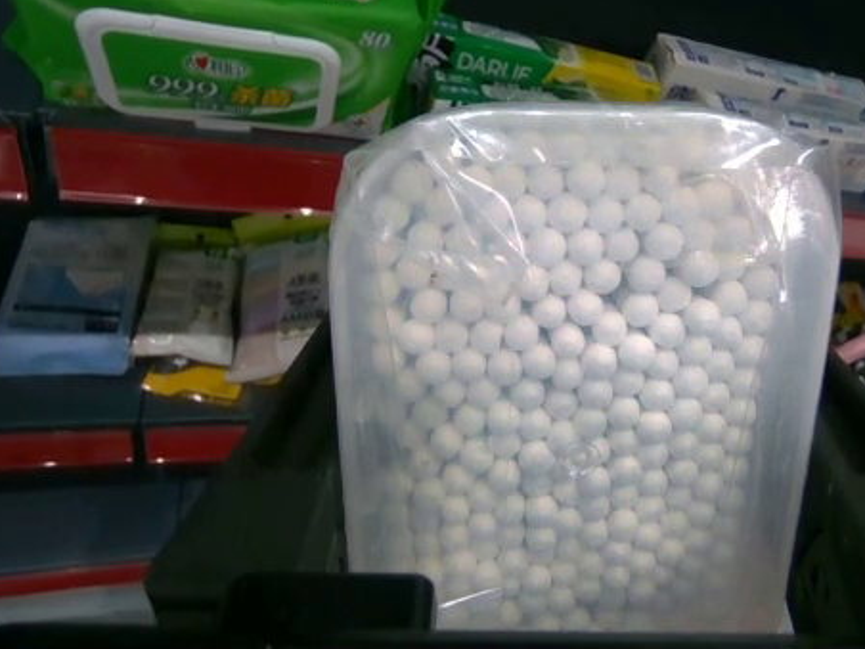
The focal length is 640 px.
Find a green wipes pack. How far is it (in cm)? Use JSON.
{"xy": [232, 44], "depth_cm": 29.8}
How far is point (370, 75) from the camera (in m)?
0.332
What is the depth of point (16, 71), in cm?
34.5
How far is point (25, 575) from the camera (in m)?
0.868
